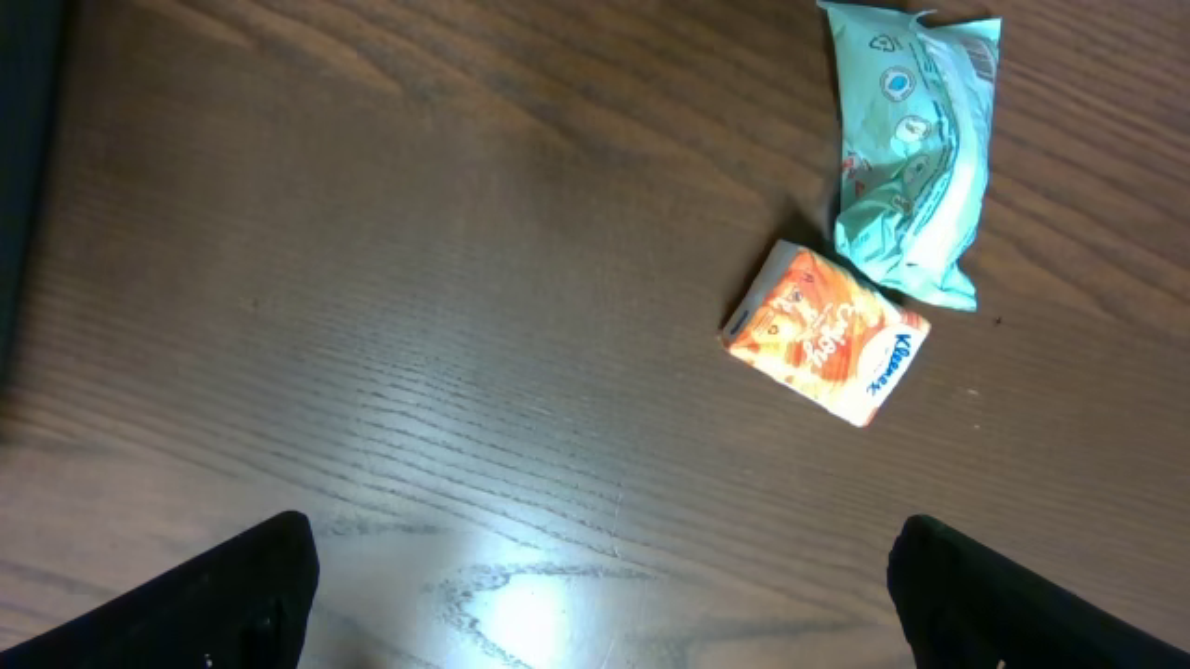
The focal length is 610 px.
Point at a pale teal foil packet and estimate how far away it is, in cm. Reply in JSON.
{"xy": [915, 67], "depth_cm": 22.8}
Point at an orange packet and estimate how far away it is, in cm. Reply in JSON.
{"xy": [815, 331], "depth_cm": 24.7}
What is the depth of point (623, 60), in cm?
25.3
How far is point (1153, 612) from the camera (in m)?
0.318
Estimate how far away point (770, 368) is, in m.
0.252
